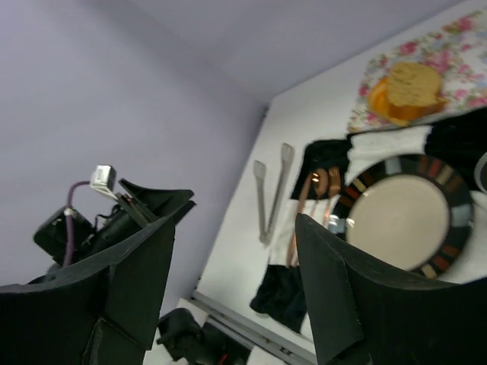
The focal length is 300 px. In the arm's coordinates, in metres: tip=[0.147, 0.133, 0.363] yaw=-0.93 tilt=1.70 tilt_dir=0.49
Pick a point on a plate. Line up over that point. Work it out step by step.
Plate: at (405, 211)
Going straight down, the gripper lands: right of the picture
Error right in the picture ≈ 0.002 m
Error up in the picture ≈ 0.217 m
Picture right, in the arm's axes = (cos(yaw), sin(yaw)) = (cos(-0.93), sin(-0.93)) = (0.598, -0.802)
Picture up, in the arm's axes = (-sin(yaw), cos(yaw)) = (0.802, 0.598)
Move = error right × picture right + error up × picture up = 0.002 × (0.598, -0.802) + 0.217 × (0.802, 0.598) = (0.175, 0.128) m
Goal = tip + move = (0.147, 0.133) + (0.175, 0.128) = (0.322, 0.261) m
Distance to move = √(0.175² + 0.128²) = 0.217 m
Lined up already (within 0.02 m)? 0.217 ≥ 0.02, so no
